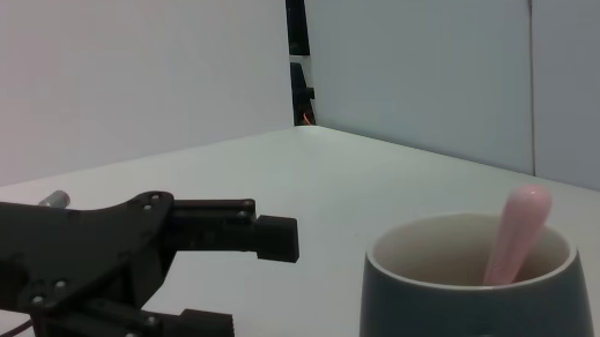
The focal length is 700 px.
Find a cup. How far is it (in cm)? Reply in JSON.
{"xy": [478, 327], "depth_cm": 23.2}
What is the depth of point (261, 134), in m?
0.918
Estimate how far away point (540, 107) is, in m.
0.625
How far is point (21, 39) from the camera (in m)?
0.714
